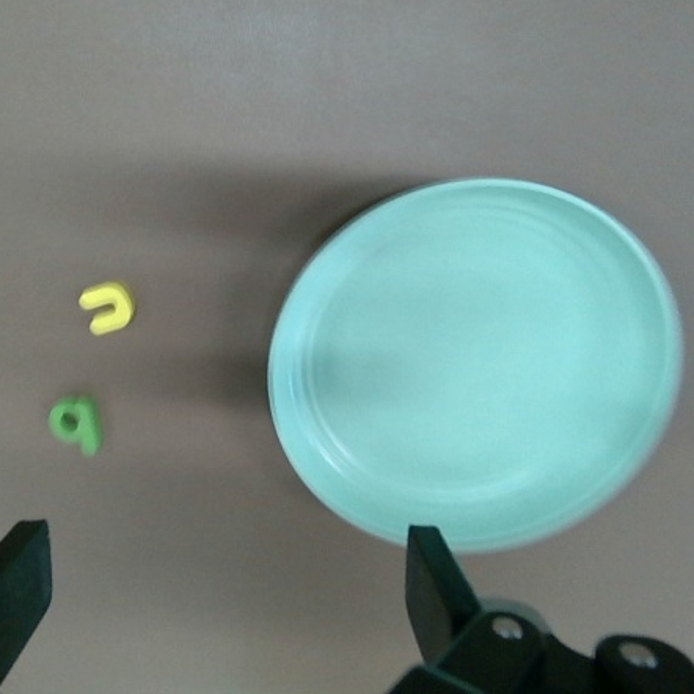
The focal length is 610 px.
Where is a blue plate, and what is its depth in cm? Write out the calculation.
Location: (478, 344)
Opposite edges: (269, 365), (680, 365)
Apparent span = 680 - 269 = 411 px
Actual span ≈ 19.8 cm
Distance from the camera = focal length × actual span / apparent span = 610 × 19.8 / 411 = 29.4 cm
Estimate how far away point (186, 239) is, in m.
0.31
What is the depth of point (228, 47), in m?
0.28
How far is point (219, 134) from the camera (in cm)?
29.2
